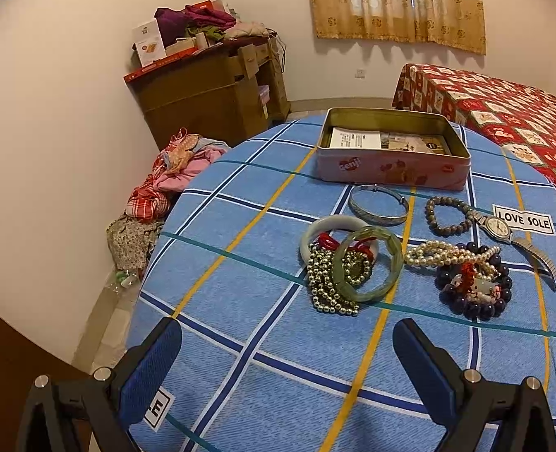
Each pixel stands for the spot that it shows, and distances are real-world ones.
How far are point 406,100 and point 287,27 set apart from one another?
126.2 cm

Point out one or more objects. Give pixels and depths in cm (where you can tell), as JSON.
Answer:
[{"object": "wristwatch", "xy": [499, 225], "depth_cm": 20.7}, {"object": "dark bead bracelet", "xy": [476, 289]}, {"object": "green jade bangle", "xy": [367, 264]}, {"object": "grey bead bracelet", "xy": [448, 215]}, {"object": "blue plaid cloth", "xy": [243, 376], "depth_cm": 15.7}, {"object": "pink open tin", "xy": [394, 150]}]

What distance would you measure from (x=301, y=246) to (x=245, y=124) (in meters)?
1.158

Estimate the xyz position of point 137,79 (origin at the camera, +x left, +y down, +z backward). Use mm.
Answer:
(756, -803, -1048)

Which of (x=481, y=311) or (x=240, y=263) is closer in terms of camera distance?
(x=481, y=311)

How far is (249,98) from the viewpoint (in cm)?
122.5

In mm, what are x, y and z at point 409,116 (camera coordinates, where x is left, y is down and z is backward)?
(-217, -188, -358)

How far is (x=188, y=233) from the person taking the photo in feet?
0.943

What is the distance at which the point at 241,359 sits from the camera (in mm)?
167

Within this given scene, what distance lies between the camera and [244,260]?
24.4cm

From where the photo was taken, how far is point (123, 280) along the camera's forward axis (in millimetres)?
1022

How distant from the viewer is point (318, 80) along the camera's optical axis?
2.007m

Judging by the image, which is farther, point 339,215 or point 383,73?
point 383,73

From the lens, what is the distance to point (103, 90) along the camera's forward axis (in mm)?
902

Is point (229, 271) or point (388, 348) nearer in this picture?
point (388, 348)

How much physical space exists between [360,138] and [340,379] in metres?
0.366

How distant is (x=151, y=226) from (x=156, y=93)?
71.8 cm

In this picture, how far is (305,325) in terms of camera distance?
0.598 feet
